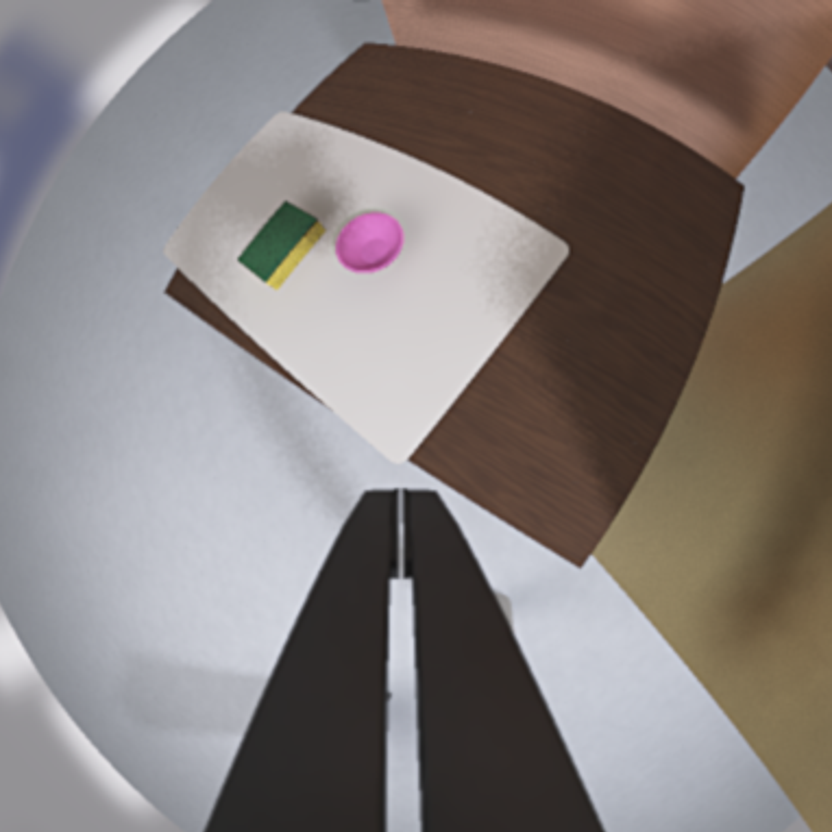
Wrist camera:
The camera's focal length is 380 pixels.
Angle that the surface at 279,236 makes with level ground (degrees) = 0 degrees
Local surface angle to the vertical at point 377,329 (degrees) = 90 degrees
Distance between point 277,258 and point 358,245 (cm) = 10.0cm
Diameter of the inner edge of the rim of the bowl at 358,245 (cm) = 7.5cm
